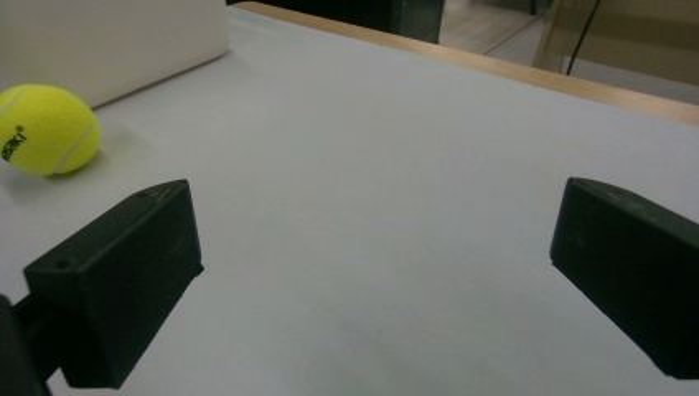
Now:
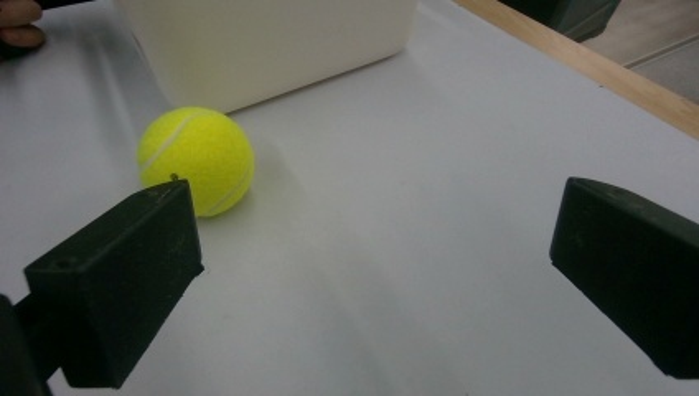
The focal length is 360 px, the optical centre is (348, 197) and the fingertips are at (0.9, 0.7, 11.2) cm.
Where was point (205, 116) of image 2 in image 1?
[41, 85]
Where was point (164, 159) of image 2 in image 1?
[5, 114]
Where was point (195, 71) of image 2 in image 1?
[35, 73]
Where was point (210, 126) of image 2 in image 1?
[46, 90]
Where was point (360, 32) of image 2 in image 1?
[182, 35]
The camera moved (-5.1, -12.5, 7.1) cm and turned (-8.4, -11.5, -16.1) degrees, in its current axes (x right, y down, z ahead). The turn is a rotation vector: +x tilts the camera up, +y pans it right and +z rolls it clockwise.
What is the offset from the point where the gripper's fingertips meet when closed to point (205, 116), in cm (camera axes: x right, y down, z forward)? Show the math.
Same point in image 1: (41, 85)
Lens distortion: small
Without the rotation = (41, 85) rotated by (8.4, 11.5, 16.1) degrees = (177, -25)
Parallax in y = -25 - 116 = -141 px
Pixels from centre = -25 - 197 = -222 px
Depth = (focal length * move down - pixels from centre * move ahead) / parallax = (360 * (-12.5) - (-222) * 7.1) / (-141) = (-4500 - (-1576.2)) / (-141) = -2923.8 / (-141) = 20.7 cm
Right of the camera = (x - centre x) * depth / focal length = (205 - 348) * 20.7 / 360 = -8.2 cm
Down from the camera = (y - centre y) * depth / focal length = (116 - 197) * 20.7 / 360 = -4.7 cm
From the fingertips = (right, down, depth) - fingertips = (-8.2, -4.7, 20.7) - (0.9, 0.7, 11.2) = (-9.1, -5.4, 9.5) cm
Between the fingers? no
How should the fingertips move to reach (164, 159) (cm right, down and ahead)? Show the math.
Same point in image 1: (5, 114)
Lens distortion: small
Without the rotation = (5, 114) rotated by (8.4, 11.5, 16.1) degrees = (145, -3)
Parallax in y = -3 - 159 = -162 px
Pixels from centre = -3 - 197 = -200 px
Depth = (focal length * move down - pixels from centre * move ahead) / parallax = (360 * (-12.5) - (-200) * 7.1) / (-162) = (-4500 - (-1420)) / (-162) = -3080 / (-162) = 19.0 cm
Right of the camera = (x - centre x) * depth / focal length = (164 - 348) * 19.0 / 360 = -9.7 cm
Down from the camera = (y - centre y) * depth / focal length = (159 - 197) * 19.0 / 360 = -2.0 cm
From the fingertips = (right, down, depth) - fingertips = (-9.7, -2.0, 19.0) - (0.9, 0.7, 11.2) = (-10.6, -2.7, 7.8) cm
Between the fingers? no
